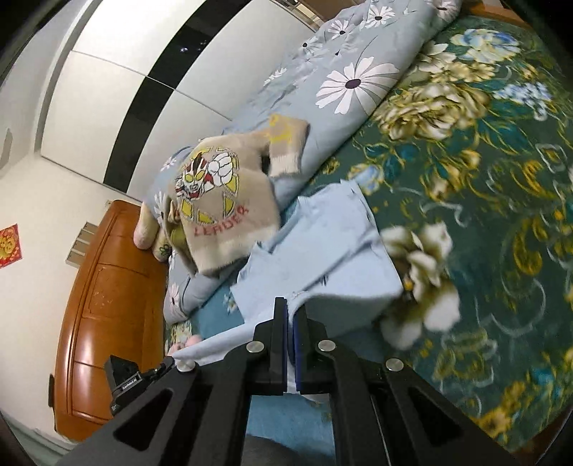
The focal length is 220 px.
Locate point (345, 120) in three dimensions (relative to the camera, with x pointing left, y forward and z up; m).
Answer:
(-0.130, 0.401, 0.263)

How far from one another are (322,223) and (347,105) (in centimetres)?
27.3

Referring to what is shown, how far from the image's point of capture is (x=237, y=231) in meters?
0.540

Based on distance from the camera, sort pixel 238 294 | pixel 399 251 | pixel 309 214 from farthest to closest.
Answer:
pixel 238 294, pixel 309 214, pixel 399 251

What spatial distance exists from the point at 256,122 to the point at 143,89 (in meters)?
1.177

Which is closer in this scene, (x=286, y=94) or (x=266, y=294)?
(x=266, y=294)

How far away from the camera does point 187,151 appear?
116.8cm

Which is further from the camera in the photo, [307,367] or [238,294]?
[238,294]

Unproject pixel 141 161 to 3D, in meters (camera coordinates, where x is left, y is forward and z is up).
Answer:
(1.236, 1.529, 0.728)

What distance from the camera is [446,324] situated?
18.6cm

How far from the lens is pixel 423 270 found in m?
0.233

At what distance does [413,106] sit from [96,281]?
155.6 centimetres

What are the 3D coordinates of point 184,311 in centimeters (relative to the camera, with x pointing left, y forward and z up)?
(38.4, 76.5, -25.7)

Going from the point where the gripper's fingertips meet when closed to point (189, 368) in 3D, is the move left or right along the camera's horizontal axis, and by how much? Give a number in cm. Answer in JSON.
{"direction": "left", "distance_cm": 3.4}

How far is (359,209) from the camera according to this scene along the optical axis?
328 millimetres

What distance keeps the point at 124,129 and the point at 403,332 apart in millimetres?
2103

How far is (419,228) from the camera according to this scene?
0.254m

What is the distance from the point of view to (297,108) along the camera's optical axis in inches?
21.26

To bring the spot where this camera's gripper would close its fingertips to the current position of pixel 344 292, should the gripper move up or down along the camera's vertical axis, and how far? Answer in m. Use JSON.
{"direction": "down", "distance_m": 0.034}

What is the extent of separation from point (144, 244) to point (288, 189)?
48.99 inches

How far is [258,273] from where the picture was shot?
0.497 meters

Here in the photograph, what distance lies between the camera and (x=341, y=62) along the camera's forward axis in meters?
0.440

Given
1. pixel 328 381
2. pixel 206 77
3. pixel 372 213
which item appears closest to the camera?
pixel 328 381

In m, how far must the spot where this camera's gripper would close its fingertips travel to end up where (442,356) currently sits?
0.202

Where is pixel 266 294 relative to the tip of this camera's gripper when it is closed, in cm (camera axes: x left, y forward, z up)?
(3.6, 31.8, -6.5)

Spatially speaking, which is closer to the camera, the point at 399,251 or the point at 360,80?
the point at 399,251

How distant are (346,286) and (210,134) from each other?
1688mm
